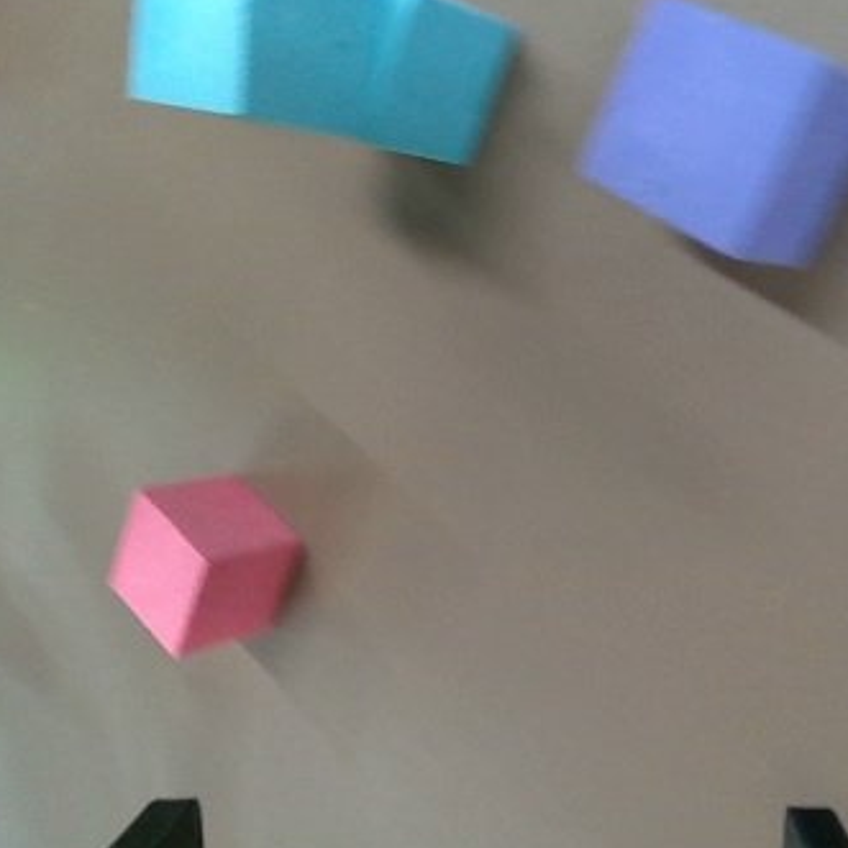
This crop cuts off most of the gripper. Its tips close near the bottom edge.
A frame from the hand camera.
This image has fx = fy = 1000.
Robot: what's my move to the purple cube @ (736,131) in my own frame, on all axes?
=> 6.1 centimeters right, 14.2 centimeters up, 14.2 centimeters forward
